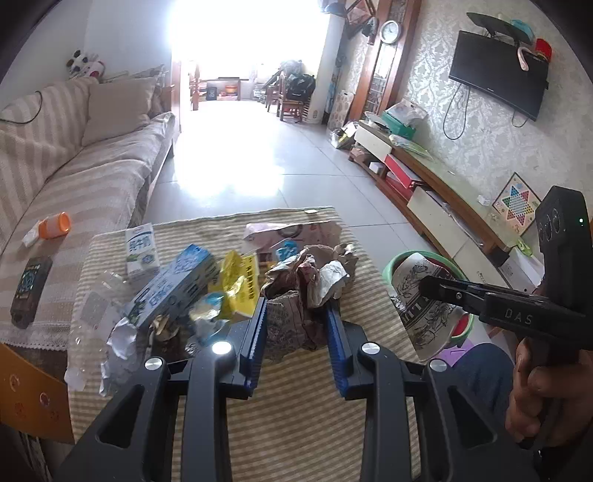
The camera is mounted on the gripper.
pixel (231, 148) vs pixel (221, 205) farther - Pixel (231, 148)
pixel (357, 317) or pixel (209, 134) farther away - Pixel (209, 134)
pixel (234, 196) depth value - 4.2 feet
